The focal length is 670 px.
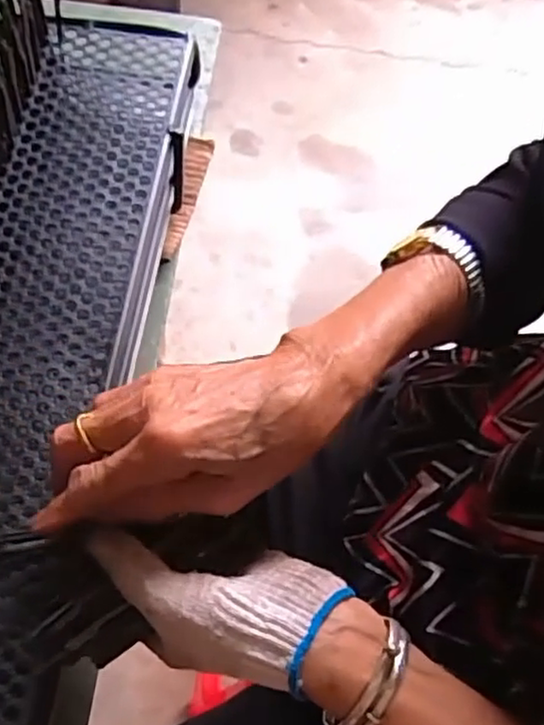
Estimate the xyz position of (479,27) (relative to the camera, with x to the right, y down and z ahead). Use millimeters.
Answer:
(418, -679, 1702)

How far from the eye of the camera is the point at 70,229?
0.442 m

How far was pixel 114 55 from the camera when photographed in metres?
0.521

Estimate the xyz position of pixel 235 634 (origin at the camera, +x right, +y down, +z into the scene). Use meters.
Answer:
(-0.017, 0.123, 0.282)

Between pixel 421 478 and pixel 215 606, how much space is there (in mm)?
159

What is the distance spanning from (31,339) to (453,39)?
4.940 feet

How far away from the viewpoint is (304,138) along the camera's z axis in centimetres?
147.4

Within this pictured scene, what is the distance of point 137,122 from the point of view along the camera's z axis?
0.489 metres

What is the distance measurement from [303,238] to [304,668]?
1140 millimetres

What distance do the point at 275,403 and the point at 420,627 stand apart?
161 millimetres

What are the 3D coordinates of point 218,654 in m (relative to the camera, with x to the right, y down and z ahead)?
(-0.025, 0.136, 0.288)

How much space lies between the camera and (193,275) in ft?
4.199

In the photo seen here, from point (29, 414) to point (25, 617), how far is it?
0.396ft

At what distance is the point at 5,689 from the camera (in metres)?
0.303

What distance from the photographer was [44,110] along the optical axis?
49.4cm

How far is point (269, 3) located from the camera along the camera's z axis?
1.653 meters

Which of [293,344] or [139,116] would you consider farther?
[139,116]

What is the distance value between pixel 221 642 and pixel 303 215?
1.187 metres

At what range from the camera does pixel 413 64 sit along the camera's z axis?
1.623m
